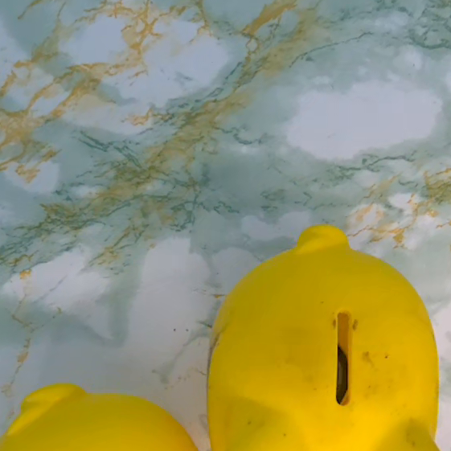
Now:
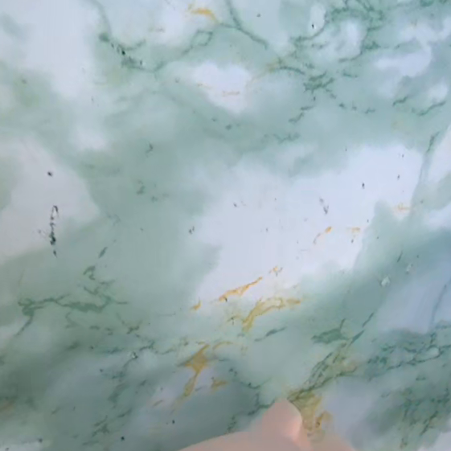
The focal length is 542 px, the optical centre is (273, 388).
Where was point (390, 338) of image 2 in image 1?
out of view
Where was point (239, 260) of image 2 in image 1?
out of view
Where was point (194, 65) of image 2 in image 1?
out of view
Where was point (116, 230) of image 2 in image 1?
out of view
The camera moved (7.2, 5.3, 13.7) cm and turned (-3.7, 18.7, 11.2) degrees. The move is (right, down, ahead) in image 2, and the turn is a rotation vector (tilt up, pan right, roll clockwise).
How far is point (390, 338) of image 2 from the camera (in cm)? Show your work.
Same point in image 1: out of view, so can't triangulate
Estimated depth ~ 22.8 cm
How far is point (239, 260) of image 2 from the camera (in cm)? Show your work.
Same point in image 1: out of view, so can't triangulate
Estimated depth ~ 20.2 cm
